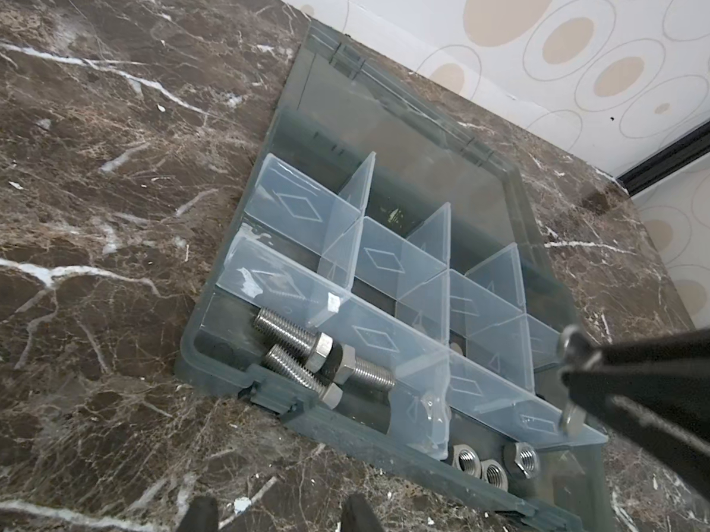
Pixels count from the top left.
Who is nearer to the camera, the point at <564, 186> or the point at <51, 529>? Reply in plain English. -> Of the point at <564, 186> and the point at <51, 529>, the camera is closer to the point at <51, 529>.
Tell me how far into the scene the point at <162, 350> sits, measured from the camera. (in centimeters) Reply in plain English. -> The image puts the point at <162, 350> at a depth of 21.2 cm.
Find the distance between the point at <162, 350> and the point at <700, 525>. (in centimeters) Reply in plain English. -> Straight-line distance, the point at <162, 350> to the point at <700, 525>: 52.5 cm.
